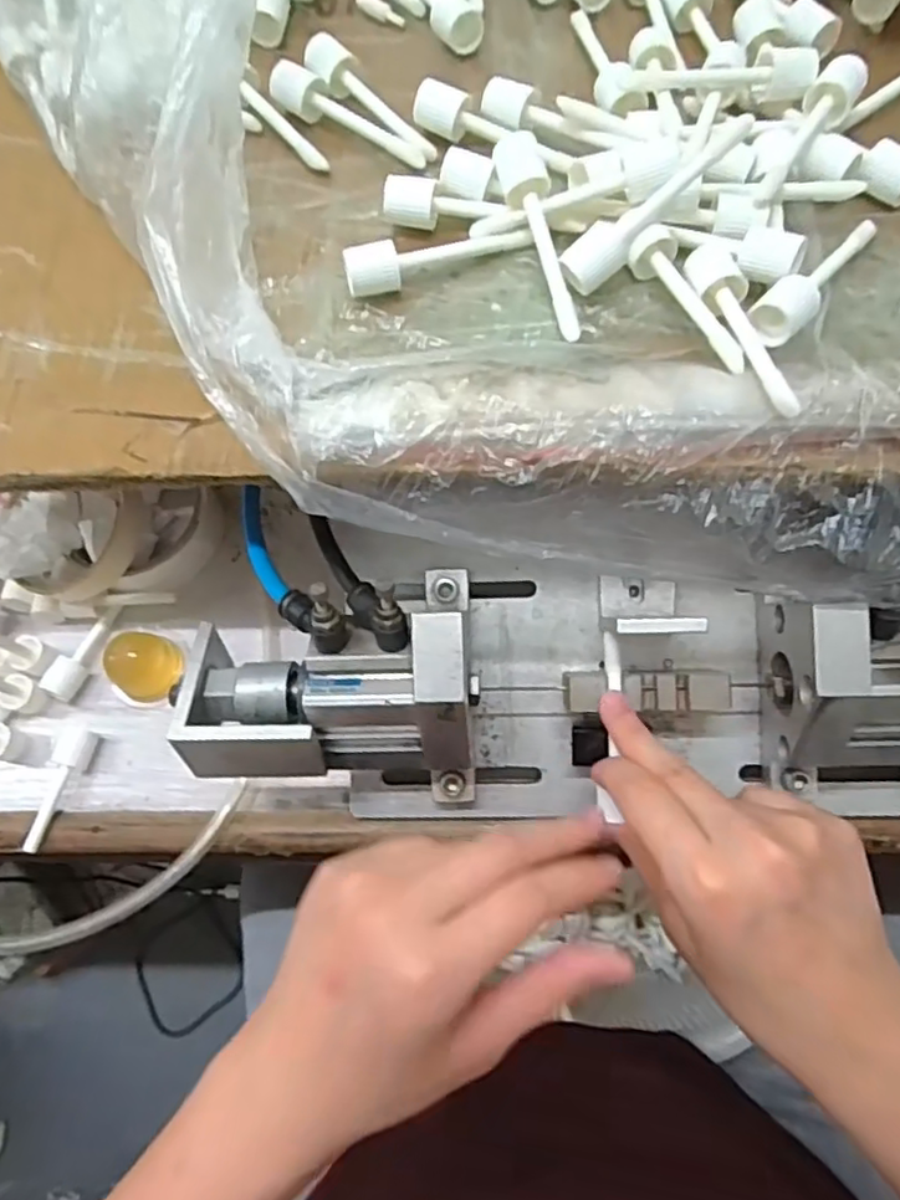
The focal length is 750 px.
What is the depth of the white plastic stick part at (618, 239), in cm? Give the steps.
Opposite edges: (567, 281), (754, 119)
Real size ≈ 9.4 cm
Apparent size = √((754 − 567)² + (281 − 119)²) = 247 px
Depth = focal length × real size / apparent size = 750 × 9.4 / 247 = 28.5 cm
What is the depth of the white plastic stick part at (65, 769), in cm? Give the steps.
Opposite edges: (84, 726), (30, 854)
Real size ≈ 7.3 cm
Apparent size = √((84 − 30)² + (854 − 726)²) = 139 px
Depth = focal length × real size / apparent size = 750 × 7.3 / 139 = 39.4 cm
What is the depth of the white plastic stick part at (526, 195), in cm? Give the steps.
Opposite edges: (507, 131), (578, 341)
Real size ≈ 8.7 cm
Apparent size = √((578 − 507)² + (341 − 131)²) = 222 px
Depth = focal length × real size / apparent size = 750 × 8.7 / 222 = 29.4 cm
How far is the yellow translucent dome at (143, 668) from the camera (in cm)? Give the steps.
Opposite edges: (101, 664), (184, 664)
Real size ≈ 4.5 cm
Apparent size = 184 − 101 = 83 px
Depth = focal length × real size / apparent size = 750 × 4.5 / 83 = 40.7 cm
